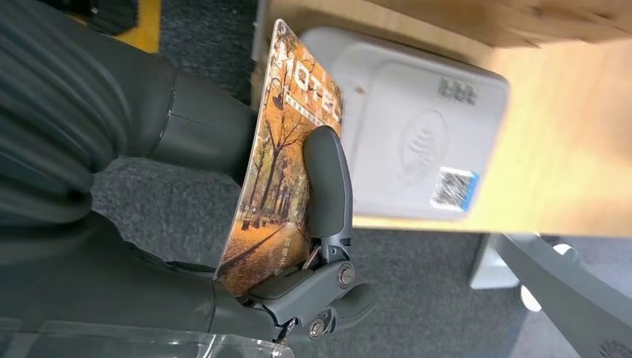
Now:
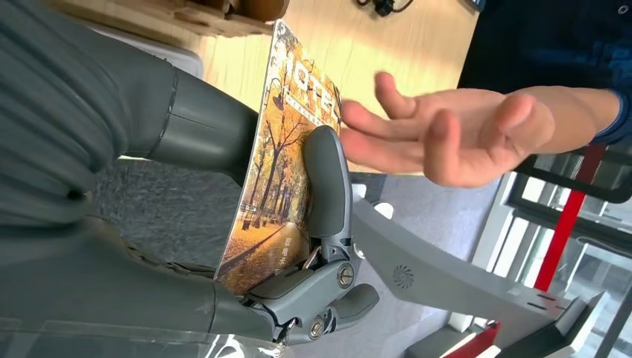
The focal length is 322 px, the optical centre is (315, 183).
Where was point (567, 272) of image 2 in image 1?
out of view
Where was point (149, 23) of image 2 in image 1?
[436, 37]
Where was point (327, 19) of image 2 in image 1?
out of view
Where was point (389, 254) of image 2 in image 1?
[592, 321]
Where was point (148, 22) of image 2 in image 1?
[435, 36]
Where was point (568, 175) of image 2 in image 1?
out of view
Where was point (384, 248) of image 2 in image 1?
[582, 311]
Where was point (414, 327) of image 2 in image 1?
out of view
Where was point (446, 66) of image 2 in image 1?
out of view
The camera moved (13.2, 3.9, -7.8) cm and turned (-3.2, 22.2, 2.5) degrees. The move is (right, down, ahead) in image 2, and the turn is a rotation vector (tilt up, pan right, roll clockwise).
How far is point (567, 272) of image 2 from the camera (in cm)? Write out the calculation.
Match in image 1: out of view, so can't triangulate
Estimated depth ~ 337.2 cm
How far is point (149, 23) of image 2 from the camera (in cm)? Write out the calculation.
Match in image 1: (436, 37)
Lens distortion: small
Corrected for the turn = (436, 37) rotated by (3.2, -22.2, -2.5) degrees = (301, 22)
Shift in x = 301 - 149 = 152 px
Pixels from centre = 301 - 315 = -14 px
Depth = (focal length * move right - pixels from centre * move ahead) / shift = (322 * 13.2 - (-14) * (-7.8)) / 152 = (4250.4 - 109.2) / 152 = 4141.2 / 152 = 27.2 cm
